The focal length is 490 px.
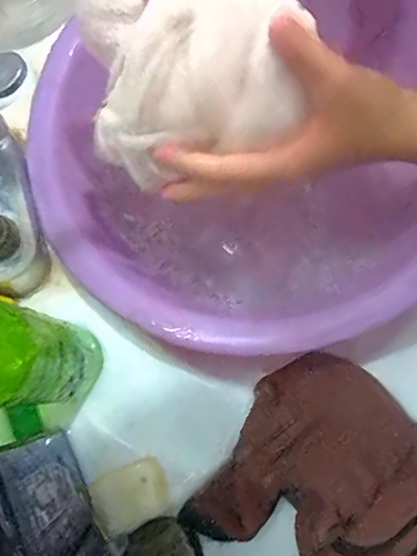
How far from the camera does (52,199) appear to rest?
383 millimetres

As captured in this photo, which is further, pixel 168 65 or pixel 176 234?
pixel 176 234

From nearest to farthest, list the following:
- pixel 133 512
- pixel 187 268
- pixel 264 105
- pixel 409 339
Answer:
pixel 264 105 → pixel 133 512 → pixel 409 339 → pixel 187 268

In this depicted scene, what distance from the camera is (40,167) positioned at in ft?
1.258

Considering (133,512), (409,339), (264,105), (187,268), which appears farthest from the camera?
(187,268)

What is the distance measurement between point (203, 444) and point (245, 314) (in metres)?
0.100

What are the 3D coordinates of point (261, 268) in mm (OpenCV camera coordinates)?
(42, -8, 390)

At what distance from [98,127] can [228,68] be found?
0.107m

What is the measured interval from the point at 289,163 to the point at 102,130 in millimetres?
124

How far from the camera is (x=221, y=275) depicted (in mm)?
392

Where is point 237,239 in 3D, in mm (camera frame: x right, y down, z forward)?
(24, -32, 401)

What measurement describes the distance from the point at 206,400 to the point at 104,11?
0.860 feet

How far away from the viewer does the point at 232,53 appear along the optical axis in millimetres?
246

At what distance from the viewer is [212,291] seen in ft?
1.267

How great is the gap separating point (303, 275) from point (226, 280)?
61mm

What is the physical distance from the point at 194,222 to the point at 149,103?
147 mm

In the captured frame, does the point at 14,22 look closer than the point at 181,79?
No

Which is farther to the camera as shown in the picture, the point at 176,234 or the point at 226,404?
the point at 176,234

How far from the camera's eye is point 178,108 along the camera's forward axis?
26.5 centimetres

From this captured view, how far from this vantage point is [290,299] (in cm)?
37.1

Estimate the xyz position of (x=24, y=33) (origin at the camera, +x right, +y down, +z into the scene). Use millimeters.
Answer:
(-158, -210, 420)

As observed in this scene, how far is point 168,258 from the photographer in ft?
1.295

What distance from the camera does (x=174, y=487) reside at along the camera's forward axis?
1.071 ft
